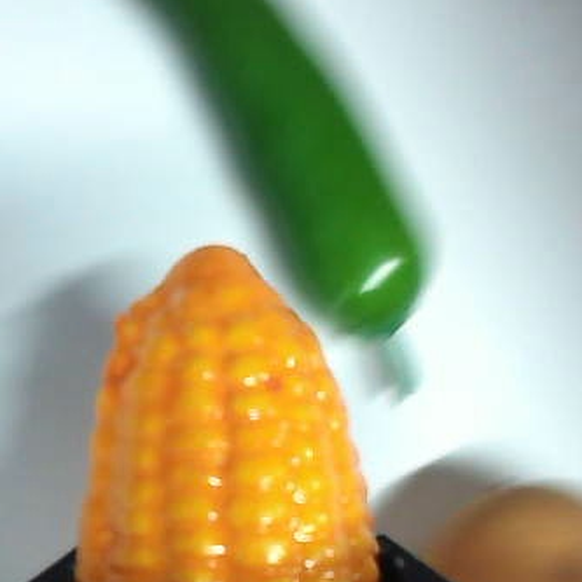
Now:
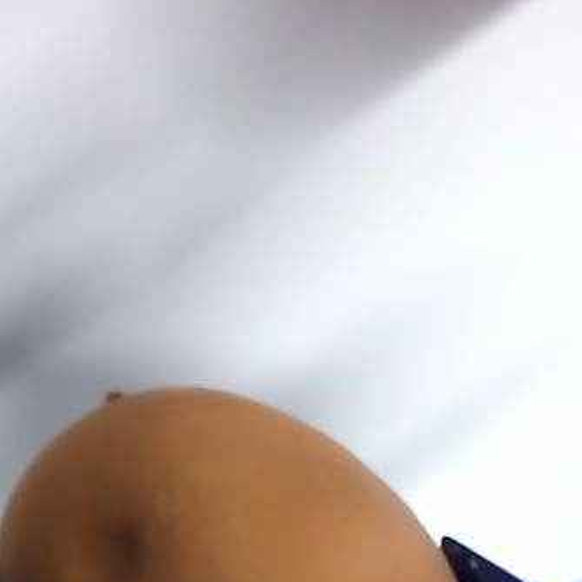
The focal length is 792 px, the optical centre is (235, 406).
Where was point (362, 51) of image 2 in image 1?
out of view
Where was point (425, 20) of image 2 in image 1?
out of view
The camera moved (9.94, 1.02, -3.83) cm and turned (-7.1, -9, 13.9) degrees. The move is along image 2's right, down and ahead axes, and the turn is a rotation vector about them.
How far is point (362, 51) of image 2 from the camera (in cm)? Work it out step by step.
Same point in image 1: out of view, so can't triangulate
Depth ~ 23.2 cm
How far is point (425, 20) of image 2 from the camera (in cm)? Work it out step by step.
Same point in image 1: out of view, so can't triangulate
Depth ~ 23.1 cm
